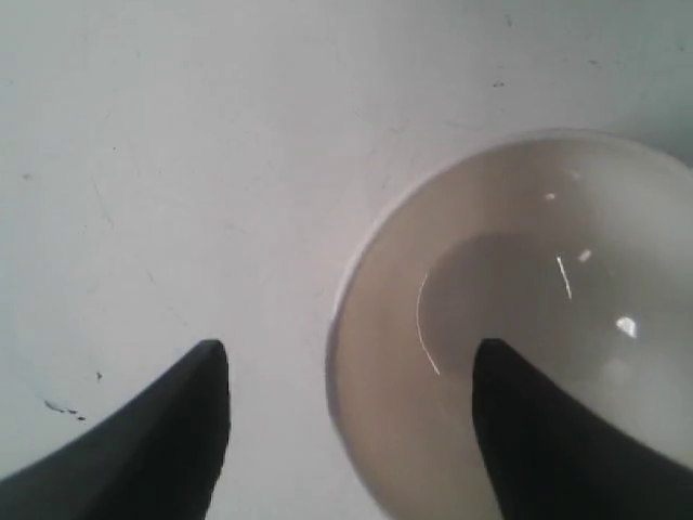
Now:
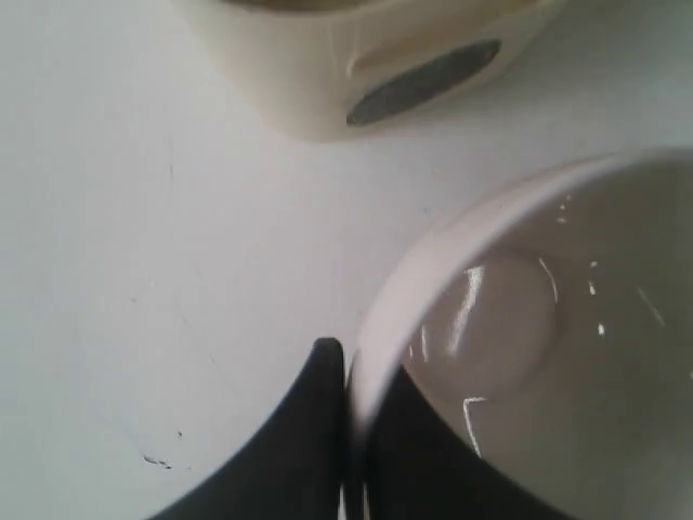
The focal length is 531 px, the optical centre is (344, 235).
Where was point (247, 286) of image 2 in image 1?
[211, 173]
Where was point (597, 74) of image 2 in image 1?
out of view
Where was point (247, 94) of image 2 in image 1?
out of view
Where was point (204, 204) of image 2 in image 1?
[145, 32]
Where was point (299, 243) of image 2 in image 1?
[295, 114]
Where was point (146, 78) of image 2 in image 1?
out of view
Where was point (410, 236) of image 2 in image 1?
[467, 121]
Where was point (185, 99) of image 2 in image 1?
out of view
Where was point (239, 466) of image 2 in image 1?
on the gripper
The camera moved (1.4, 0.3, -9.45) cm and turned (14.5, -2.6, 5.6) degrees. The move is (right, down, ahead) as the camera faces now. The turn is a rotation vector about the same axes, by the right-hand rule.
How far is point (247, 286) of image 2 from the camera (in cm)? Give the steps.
Match in image 1: (211, 173)
Lens distortion: small
With the camera's turn undone = (211, 173) rotated by (-14.5, 2.6, -5.6) degrees = (237, 320)
Shift in y = 320 - 286 = 34 px
Pixels from centre = 320 - 235 = 85 px
Depth = (focal length * move down - pixels from centre * move ahead) / shift = (531 * 0.3 - 85 * (-9.45)) / 34 = (159.3 - (-803.25)) / 34 = 962.55 / 34 = 28.3 cm
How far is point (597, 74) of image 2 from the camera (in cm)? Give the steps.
Match in image 1: out of view, so can't triangulate
Depth: about 29.2 cm
